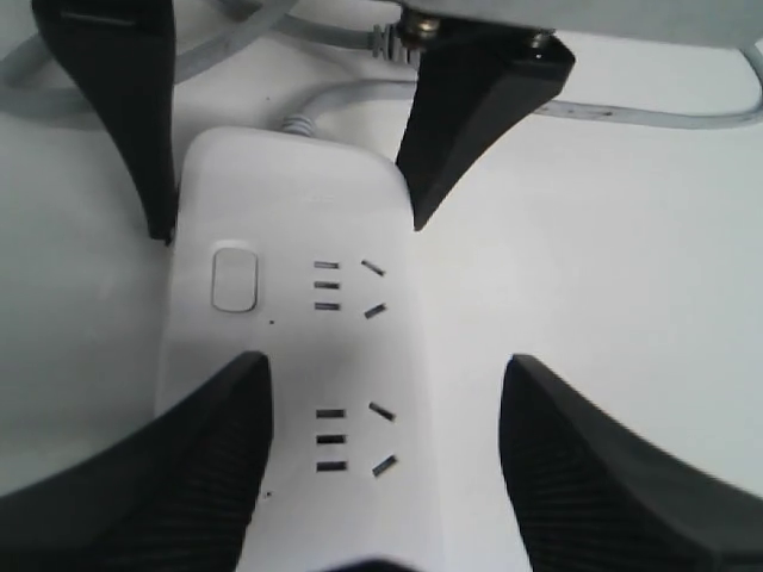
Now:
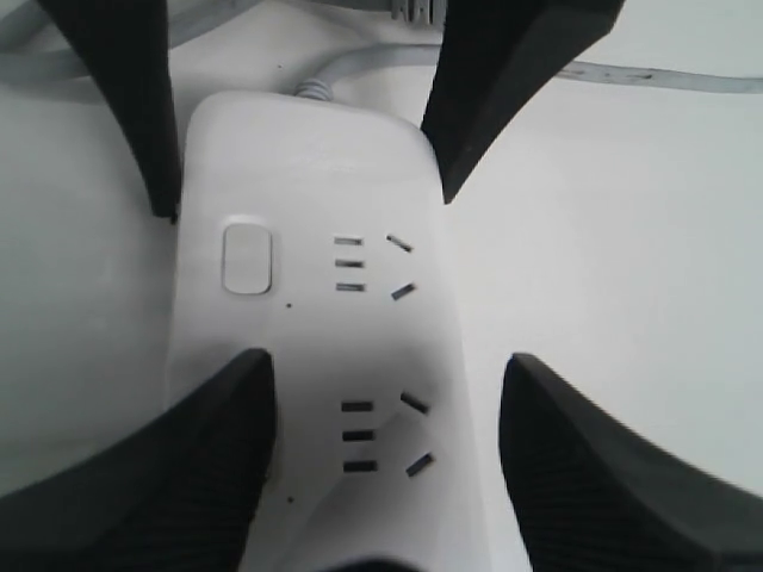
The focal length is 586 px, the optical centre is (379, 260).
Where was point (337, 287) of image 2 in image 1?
[316, 306]
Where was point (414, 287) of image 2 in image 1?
[385, 307]
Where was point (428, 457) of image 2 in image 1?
[392, 458]
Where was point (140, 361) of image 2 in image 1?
[132, 369]
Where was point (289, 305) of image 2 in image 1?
[271, 322]
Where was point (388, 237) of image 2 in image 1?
[362, 262]
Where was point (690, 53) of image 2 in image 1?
[649, 91]
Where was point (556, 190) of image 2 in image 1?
[519, 217]
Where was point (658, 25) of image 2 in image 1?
[621, 65]
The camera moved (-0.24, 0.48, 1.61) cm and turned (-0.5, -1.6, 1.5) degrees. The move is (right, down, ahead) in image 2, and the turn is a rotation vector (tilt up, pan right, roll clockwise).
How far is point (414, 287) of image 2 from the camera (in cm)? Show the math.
In image 1: (385, 307)
Lens distortion: small
Corrected for the turn = (385, 307) rotated by (0.5, 1.6, -1.5) degrees = (403, 302)
Disparity in y = 302 - 287 = 15 px
Pixels from centre = 302 - 260 = 42 px
Depth = (focal length × move down - pixels from centre × move ahead) / disparity = (586 × 0.48 - 42 × 1.61) / 15 = (281.28 - 67.62) / 15 = 213.66 / 15 = 14.2 cm
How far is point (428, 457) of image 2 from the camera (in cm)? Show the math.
In image 1: (392, 458)
Lens distortion: small
Corrected for the turn = (392, 458) rotated by (0.5, 1.6, -1.5) degrees = (413, 452)
Disparity in x = 413 - 428 = -15 px
Pixels from centre = 413 - 379 = 34 px
Depth = (focal length × move right - pixels from centre × move ahead) / disparity = (586 × (-0.24) - 34 × 1.61) / (-15) = (-140.64 - 54.74) / (-15) = -195.38 / (-15) = 13.0 cm
